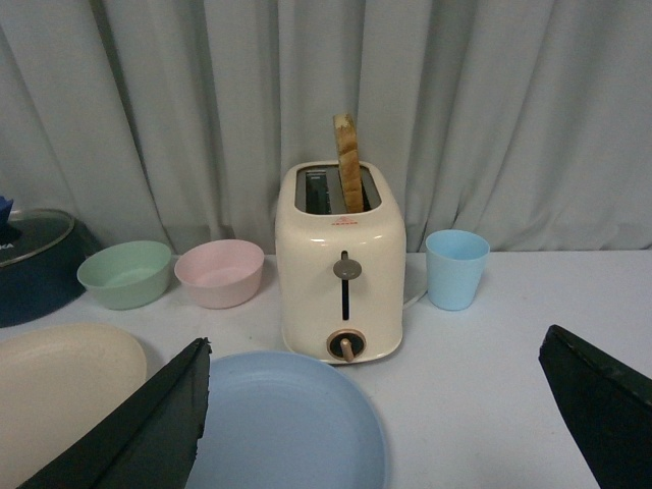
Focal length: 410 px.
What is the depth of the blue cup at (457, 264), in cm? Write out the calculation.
Actual size ≈ 10.1 cm
Edge pixels: (457, 230), (457, 310)
Size in pixels = 310 - 230 = 80 px
Depth = focal length * actual size / size in pixels = 410 * 10.1 / 80 = 51.8 cm
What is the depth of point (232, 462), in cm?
34.1
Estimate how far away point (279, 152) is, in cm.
53.0
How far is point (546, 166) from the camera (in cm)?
53.6
